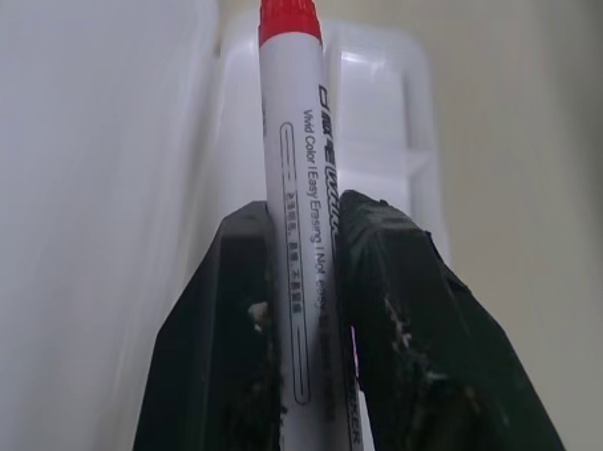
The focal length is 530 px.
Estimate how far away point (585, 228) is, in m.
0.204
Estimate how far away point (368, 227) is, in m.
0.078
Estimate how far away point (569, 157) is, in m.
0.220
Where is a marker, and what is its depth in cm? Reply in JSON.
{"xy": [320, 430], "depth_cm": 7.6}
